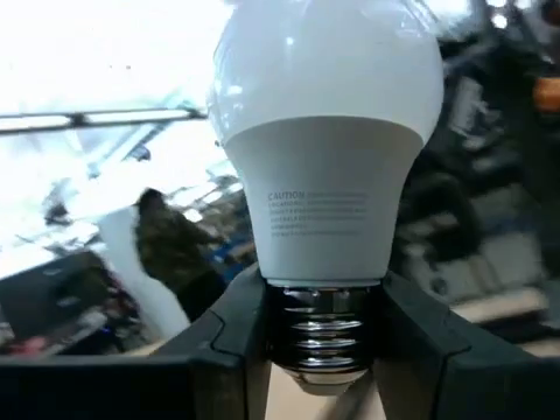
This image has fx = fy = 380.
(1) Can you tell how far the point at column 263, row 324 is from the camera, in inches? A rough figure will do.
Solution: Maybe 3 in.
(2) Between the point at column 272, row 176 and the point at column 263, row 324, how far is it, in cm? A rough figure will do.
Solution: The distance is about 3 cm.
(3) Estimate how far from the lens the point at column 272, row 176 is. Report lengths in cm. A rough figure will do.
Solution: Somewhere near 9 cm.
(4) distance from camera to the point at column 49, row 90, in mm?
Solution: Its depth is about 2827 mm.
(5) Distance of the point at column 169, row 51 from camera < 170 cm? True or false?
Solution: false
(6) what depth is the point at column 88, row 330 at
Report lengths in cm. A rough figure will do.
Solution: The depth is 241 cm.
